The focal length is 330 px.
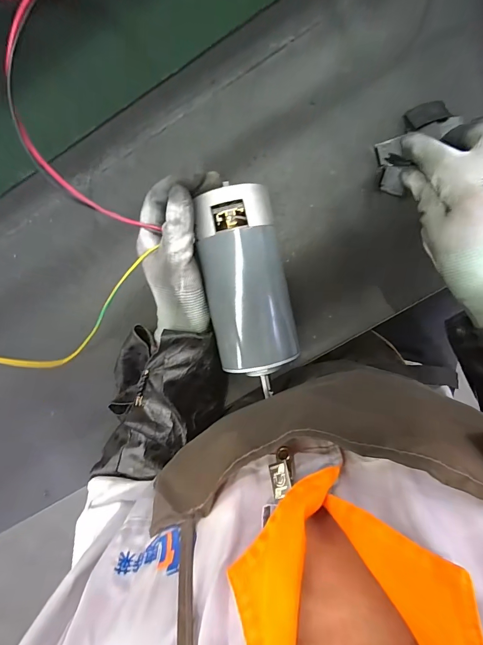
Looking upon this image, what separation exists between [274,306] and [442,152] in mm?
177

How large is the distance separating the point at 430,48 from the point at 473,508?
0.414 metres

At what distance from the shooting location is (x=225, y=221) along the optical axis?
0.304 m

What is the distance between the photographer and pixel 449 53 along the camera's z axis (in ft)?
1.107

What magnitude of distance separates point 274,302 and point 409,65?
279 millimetres

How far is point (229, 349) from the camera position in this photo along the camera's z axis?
1.083 ft

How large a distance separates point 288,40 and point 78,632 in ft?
1.640

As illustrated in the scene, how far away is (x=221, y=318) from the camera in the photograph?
326 mm

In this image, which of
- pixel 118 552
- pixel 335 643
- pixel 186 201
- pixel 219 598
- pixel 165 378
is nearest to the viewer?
pixel 335 643

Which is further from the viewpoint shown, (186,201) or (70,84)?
(70,84)

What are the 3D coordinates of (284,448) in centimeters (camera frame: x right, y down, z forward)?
(2.8, 8.2, 21.8)

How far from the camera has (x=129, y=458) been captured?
0.327 metres

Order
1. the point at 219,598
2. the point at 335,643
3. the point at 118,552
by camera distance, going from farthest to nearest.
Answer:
the point at 118,552, the point at 219,598, the point at 335,643

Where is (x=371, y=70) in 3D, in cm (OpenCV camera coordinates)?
(13.2, -25.7, 34.1)

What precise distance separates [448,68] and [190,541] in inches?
18.72

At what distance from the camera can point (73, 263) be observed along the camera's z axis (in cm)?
38.6

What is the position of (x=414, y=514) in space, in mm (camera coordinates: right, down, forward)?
(90, 100, 174)

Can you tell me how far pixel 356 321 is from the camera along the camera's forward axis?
37.4 centimetres

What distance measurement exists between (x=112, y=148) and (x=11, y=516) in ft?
1.538

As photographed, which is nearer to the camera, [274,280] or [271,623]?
[271,623]

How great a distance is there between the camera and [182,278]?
0.298 meters

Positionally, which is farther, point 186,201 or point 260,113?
point 260,113

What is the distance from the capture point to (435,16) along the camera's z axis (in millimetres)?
335
